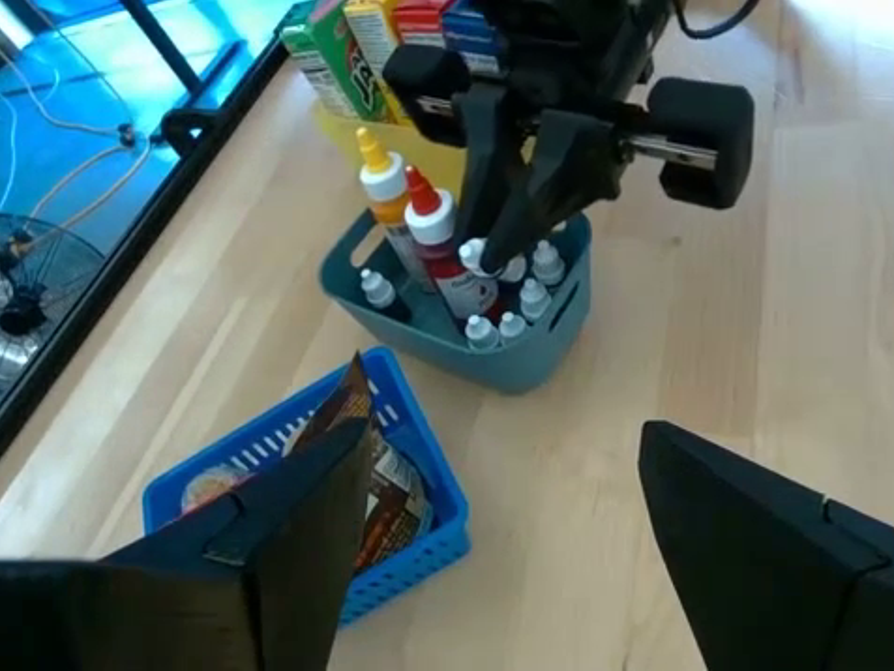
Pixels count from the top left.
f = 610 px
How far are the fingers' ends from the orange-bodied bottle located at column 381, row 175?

26.6 centimeters

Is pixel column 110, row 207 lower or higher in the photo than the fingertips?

Higher

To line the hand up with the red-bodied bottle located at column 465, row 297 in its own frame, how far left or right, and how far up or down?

0.1 centimeters to the left / 3.9 centimeters down

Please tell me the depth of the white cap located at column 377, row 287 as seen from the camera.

37.7 centimeters

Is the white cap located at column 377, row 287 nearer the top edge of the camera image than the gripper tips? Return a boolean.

True

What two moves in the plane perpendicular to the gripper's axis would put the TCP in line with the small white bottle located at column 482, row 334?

0.7 centimeters to the right / 5.2 centimeters down

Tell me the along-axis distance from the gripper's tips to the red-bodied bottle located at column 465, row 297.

23.5 centimeters

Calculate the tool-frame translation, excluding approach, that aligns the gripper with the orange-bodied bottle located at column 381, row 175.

4.9 centimeters to the left / 2.6 centimeters up

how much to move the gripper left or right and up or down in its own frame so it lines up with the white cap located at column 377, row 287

5.5 centimeters to the left / 4.3 centimeters down

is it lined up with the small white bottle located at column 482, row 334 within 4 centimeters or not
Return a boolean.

False

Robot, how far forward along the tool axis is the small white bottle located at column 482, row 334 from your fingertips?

20.7 centimeters

